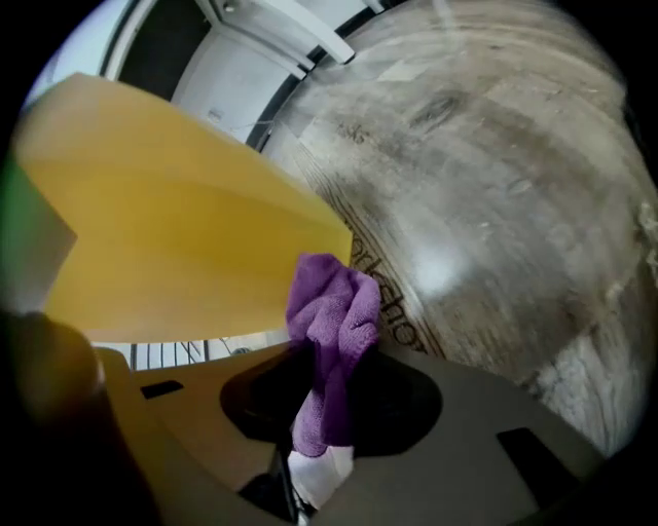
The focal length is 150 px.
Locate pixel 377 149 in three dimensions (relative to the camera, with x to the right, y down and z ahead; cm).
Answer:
(5.5, -14.5, 16.4)

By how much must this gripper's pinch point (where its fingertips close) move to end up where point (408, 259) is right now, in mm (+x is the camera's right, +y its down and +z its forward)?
(72, -58, 21)

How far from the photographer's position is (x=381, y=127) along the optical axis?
162 millimetres

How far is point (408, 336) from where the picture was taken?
0.12m

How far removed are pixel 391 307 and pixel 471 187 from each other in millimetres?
123

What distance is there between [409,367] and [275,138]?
2.850ft

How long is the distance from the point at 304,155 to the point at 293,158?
0.06 metres

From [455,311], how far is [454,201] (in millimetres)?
87

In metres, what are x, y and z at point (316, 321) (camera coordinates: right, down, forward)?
(-0.012, 0.038, 0.102)

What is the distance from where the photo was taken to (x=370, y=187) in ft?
0.54

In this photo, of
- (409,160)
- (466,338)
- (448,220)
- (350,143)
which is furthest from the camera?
(350,143)

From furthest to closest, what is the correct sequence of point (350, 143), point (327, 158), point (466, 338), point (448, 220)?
point (327, 158)
point (350, 143)
point (448, 220)
point (466, 338)

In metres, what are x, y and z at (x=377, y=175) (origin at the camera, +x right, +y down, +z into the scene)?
(0.050, -0.103, 0.160)

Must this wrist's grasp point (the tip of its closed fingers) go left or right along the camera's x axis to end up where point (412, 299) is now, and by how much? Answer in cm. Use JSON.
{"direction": "right", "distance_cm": 7.3}

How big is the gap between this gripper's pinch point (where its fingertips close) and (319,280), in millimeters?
42

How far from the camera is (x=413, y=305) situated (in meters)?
0.12

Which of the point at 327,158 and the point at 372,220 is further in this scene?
the point at 327,158

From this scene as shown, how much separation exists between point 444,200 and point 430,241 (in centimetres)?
3.8

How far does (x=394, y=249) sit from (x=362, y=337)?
8.8cm

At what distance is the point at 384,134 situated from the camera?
6.25 inches

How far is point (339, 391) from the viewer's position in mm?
88

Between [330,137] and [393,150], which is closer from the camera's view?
[393,150]

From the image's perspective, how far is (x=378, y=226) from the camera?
0.500 ft

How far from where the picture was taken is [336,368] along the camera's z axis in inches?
3.40

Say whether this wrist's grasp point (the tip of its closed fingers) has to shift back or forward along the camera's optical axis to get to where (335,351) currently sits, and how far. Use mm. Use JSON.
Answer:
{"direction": "back", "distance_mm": 19}

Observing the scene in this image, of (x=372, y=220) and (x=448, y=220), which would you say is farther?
(x=372, y=220)

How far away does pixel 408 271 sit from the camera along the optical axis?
0.13 metres
